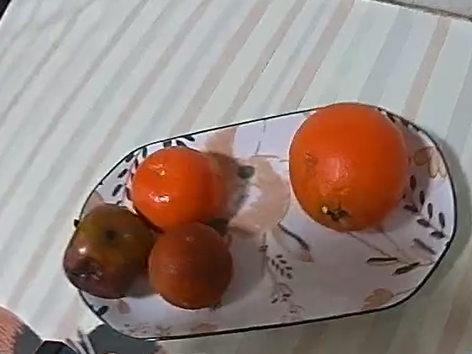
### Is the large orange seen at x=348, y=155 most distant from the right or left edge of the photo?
left

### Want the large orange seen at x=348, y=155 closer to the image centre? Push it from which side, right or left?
right

